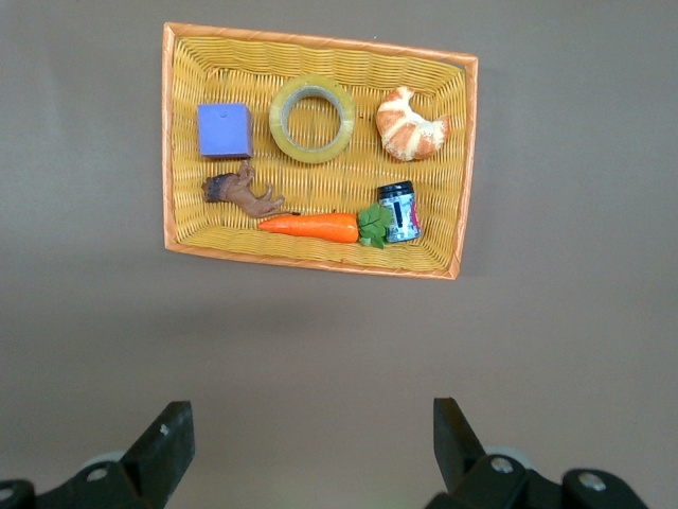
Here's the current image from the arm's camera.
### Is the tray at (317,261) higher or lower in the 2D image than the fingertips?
higher

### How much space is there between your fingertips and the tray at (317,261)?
385 millimetres

